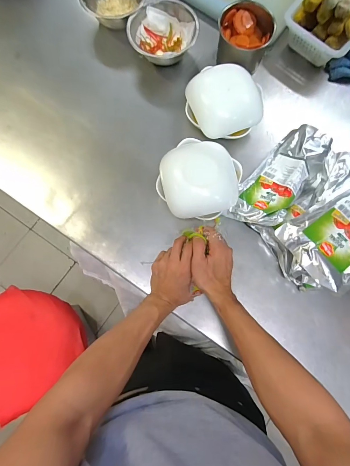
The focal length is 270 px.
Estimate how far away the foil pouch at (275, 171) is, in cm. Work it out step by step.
Opposite edges: (322, 132), (244, 222)
Physical size: about 24.7 cm
Size in pixels = sqrt((322 - 244)^2 + (222 - 132)^2) = 119 px
Depth = focal length * physical size / size in pixels = 270 * 24.7 / 119 = 56.0 cm
